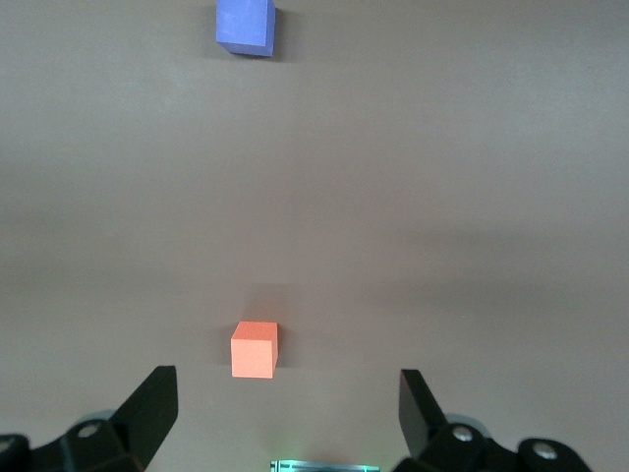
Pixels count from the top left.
From the camera's perspective, should a hand pushing the orange block near column 254, row 339 sideways toward the gripper start on its right or left side?
a) right b) left
b
Would a small leftward step of the gripper, as seen by the wrist camera, shrink its side-to-side gap to the orange block near column 254, row 339?
a) yes b) no
a
